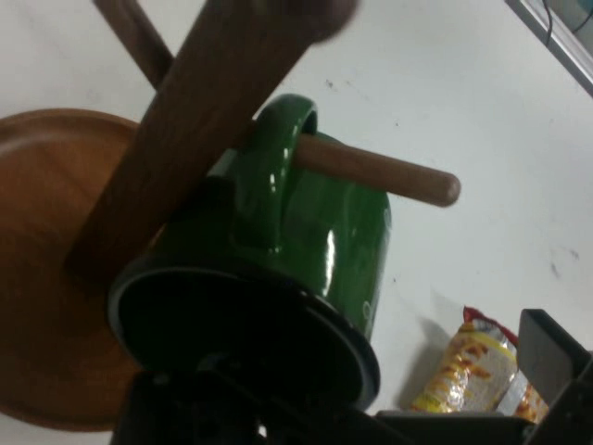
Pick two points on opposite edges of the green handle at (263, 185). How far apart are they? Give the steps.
Real size ≈ 4.6 cm
Edge pixels: (246, 245), (290, 95)
Size in pixels = √((290 − 246)² + (245 − 95)²) = 156 px
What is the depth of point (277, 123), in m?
0.154
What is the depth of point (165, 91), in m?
0.141
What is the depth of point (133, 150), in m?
0.163
